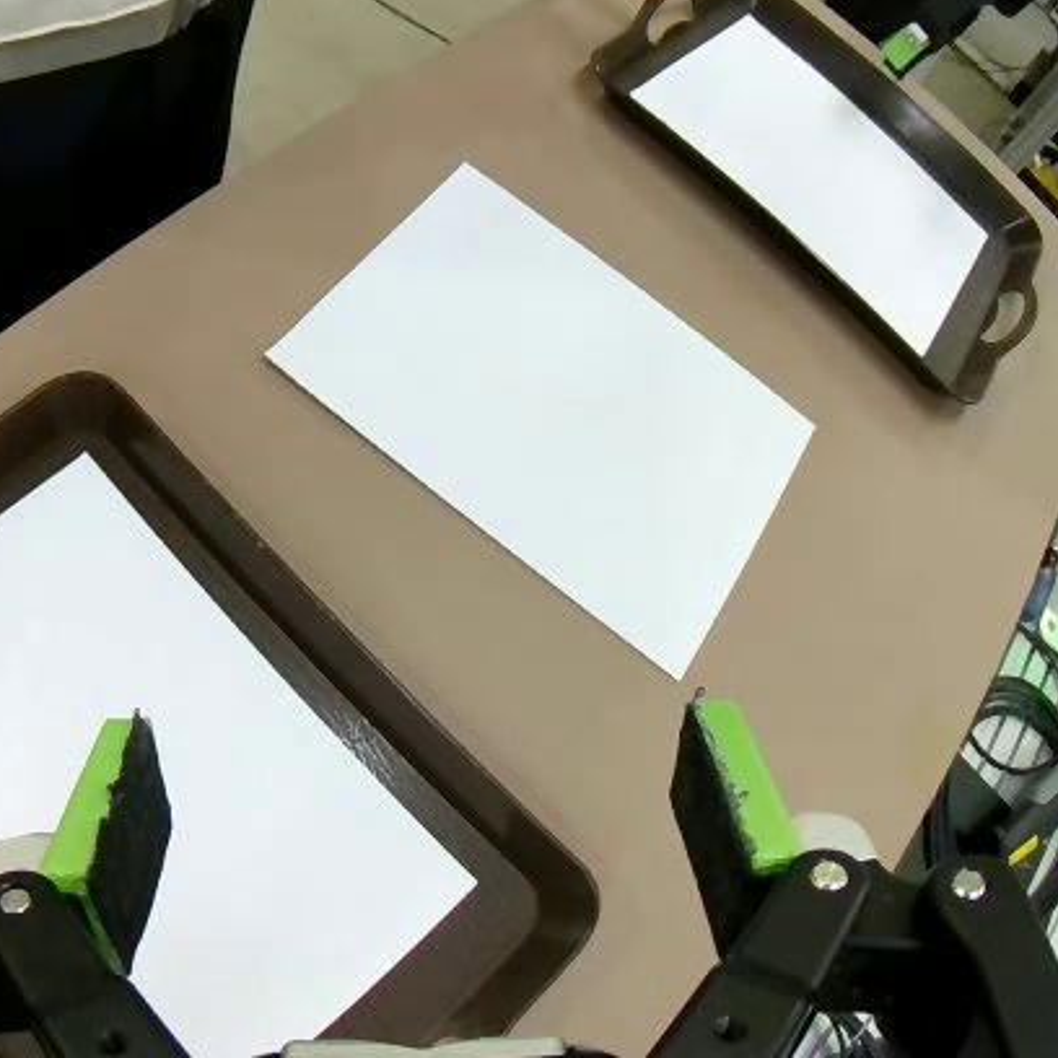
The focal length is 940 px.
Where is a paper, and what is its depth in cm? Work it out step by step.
Pixel: (509, 369)
Edges: (367, 257), (749, 556)
Size in pixels = √((749 − 367)² + (556 − 257)²) = 485 px
Real size ≈ 29.6 cm
Distance = focal length × real size / size in pixels = 940 × 29.6 / 485 = 57.4 cm
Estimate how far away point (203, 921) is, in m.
0.40
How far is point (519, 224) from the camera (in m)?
0.60
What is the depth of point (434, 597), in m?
0.49
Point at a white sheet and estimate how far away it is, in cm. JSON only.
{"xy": [745, 99], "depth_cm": 70.7}
